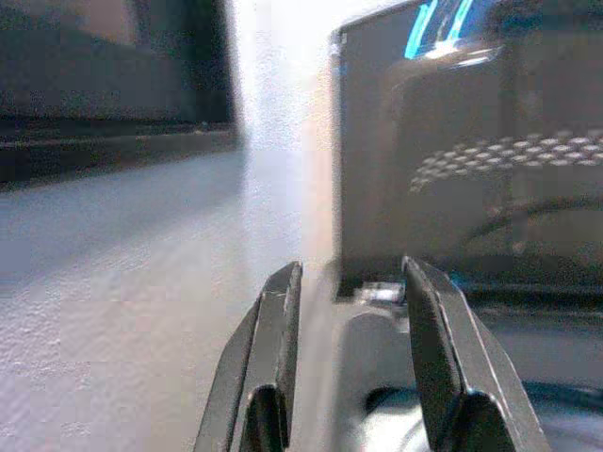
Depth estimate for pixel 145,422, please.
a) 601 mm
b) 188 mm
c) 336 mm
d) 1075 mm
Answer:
c)
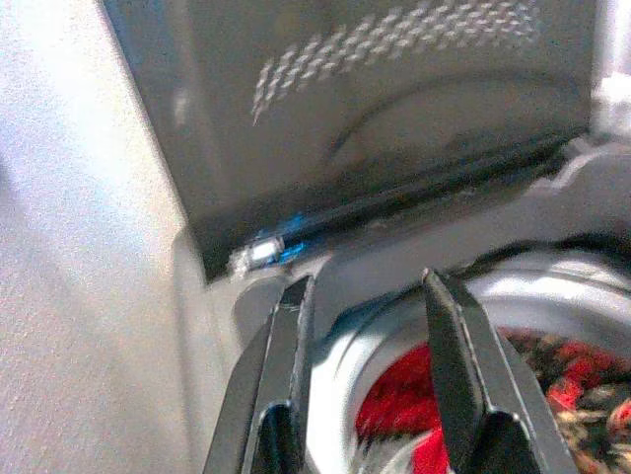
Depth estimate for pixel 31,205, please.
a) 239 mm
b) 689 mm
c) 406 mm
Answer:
c)
